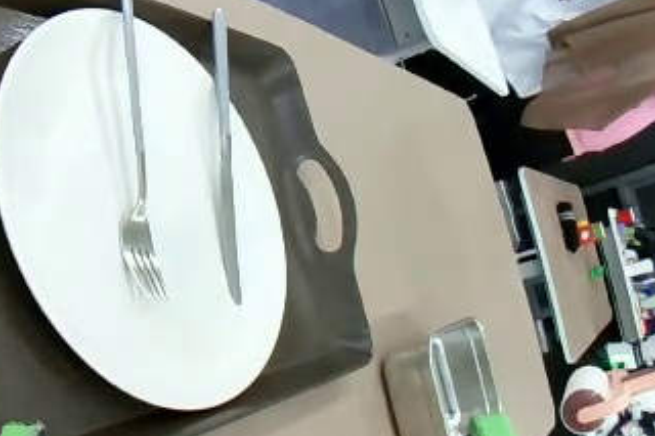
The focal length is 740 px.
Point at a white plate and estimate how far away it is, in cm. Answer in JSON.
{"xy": [191, 349], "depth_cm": 44.2}
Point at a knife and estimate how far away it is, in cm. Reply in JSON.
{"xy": [217, 17], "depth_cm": 53.9}
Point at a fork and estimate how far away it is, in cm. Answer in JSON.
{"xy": [136, 232], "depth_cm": 43.5}
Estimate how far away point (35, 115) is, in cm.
39.0
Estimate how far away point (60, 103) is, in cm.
40.9
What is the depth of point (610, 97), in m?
1.855
